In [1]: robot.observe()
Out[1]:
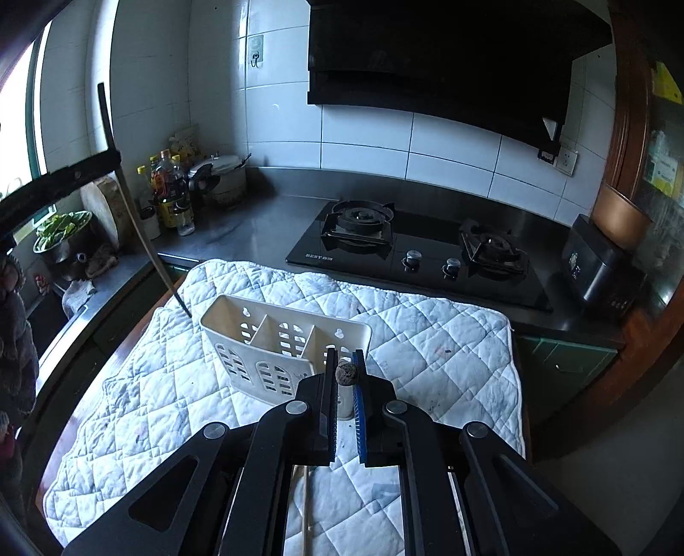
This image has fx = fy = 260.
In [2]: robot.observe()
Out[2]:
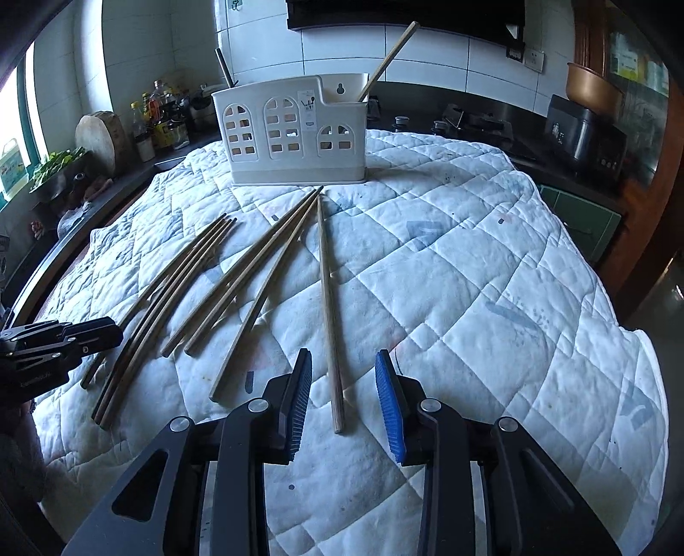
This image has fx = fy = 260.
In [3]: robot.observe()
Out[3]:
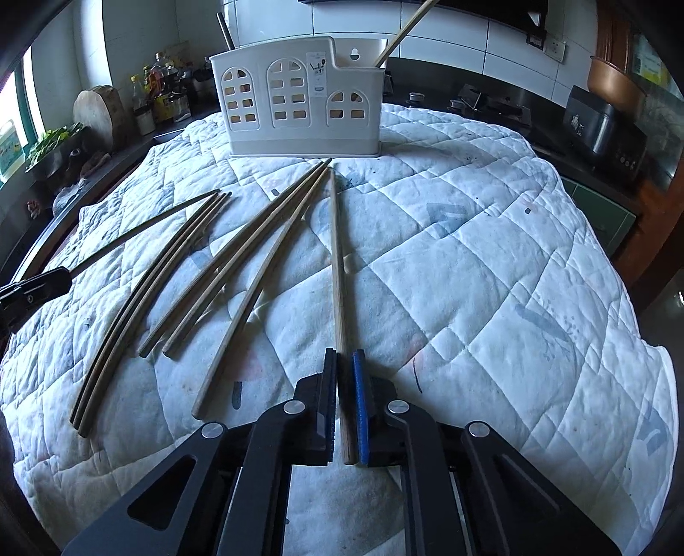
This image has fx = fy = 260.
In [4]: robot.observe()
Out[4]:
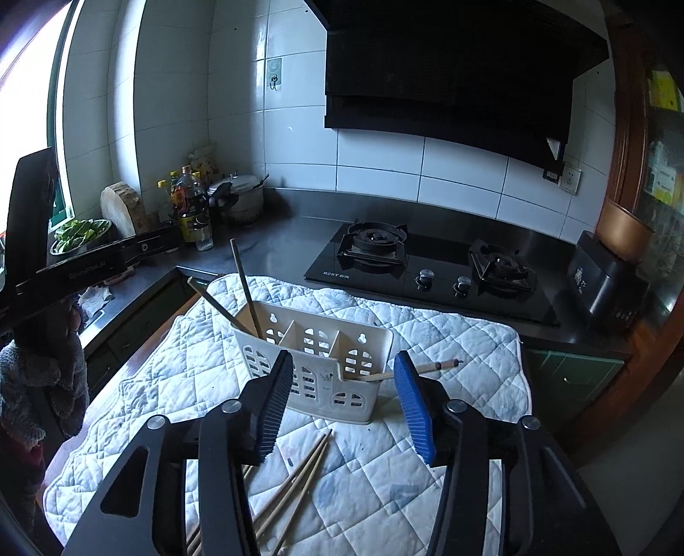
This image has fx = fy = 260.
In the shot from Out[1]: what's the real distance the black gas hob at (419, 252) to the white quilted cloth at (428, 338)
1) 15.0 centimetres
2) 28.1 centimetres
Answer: 2
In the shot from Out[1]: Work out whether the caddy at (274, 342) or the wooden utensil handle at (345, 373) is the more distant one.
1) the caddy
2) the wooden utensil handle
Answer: 1
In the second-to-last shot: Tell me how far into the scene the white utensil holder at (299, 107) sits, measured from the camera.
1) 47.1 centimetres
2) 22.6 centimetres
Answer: 2
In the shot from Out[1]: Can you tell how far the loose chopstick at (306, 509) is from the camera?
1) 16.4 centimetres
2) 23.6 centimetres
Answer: 2
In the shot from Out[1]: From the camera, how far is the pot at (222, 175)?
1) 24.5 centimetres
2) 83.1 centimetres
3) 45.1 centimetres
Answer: 2
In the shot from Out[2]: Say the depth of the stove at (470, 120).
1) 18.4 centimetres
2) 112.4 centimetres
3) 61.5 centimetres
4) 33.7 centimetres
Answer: 3
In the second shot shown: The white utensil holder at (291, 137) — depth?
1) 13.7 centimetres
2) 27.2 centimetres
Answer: 2
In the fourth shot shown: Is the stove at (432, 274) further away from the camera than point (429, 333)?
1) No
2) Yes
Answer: 2
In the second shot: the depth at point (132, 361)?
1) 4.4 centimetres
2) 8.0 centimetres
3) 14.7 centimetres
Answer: 3
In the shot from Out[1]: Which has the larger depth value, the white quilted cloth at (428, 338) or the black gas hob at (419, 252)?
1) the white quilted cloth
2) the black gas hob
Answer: 2
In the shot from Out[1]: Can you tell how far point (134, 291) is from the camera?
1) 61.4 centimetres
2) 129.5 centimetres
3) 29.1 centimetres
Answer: 1
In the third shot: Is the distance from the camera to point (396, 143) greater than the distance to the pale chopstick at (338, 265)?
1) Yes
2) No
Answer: 1
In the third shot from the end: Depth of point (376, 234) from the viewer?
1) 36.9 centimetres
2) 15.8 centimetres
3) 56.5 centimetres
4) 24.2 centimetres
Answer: 4
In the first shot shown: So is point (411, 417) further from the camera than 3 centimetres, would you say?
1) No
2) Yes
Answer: 2
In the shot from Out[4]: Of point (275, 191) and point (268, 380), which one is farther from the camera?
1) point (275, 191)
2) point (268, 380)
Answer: 1
